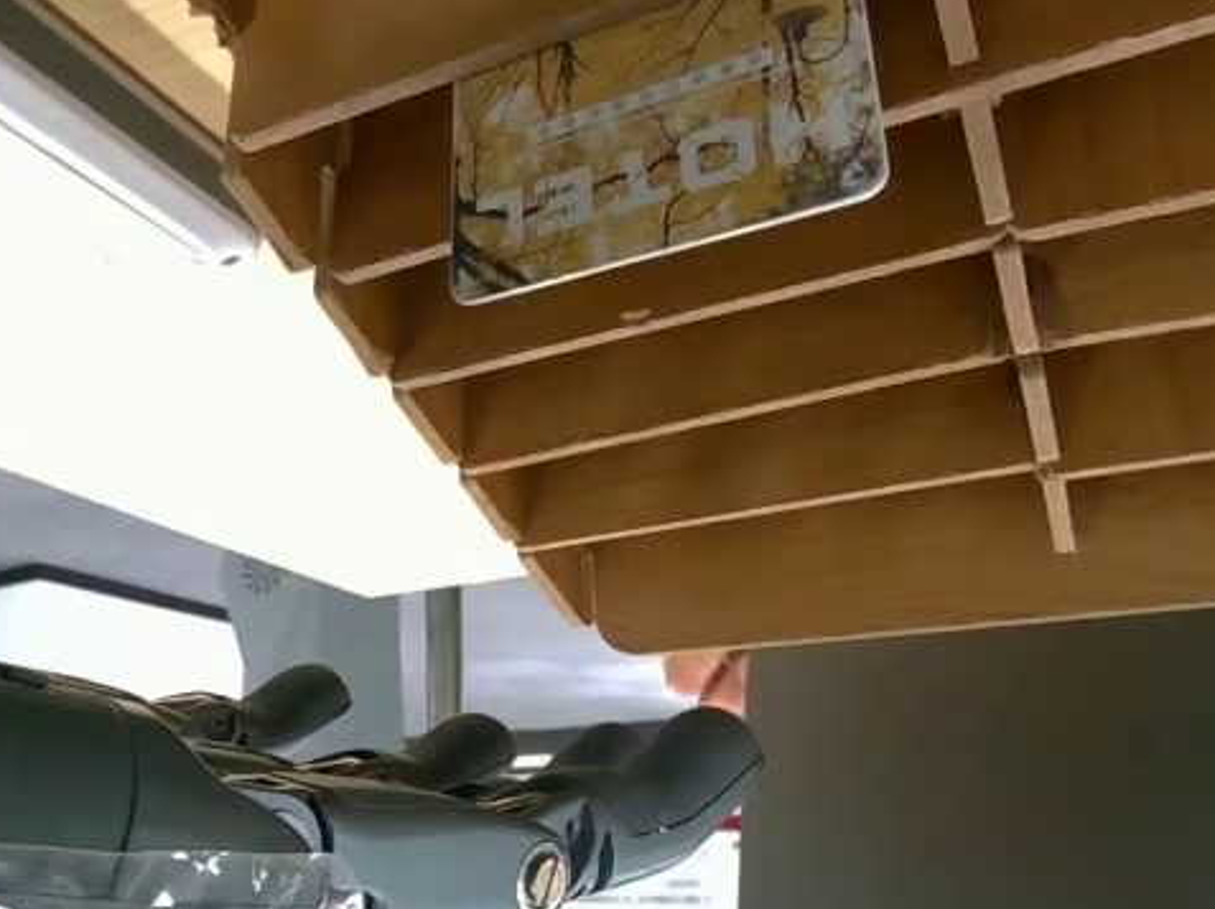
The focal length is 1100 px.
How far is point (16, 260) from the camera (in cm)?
29.3
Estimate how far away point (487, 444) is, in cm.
21.0
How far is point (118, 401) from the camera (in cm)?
46.4
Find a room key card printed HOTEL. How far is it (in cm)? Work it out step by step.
Pixel: (676, 131)
Edges: (455, 179), (873, 68)
Size in the image = √((873 - 455)² + (179 - 68)²) = 432 px
Real size ≈ 5.2 cm
Depth = focal length × real size / size in the image = 1100 × 5.2 / 432 = 13.2 cm
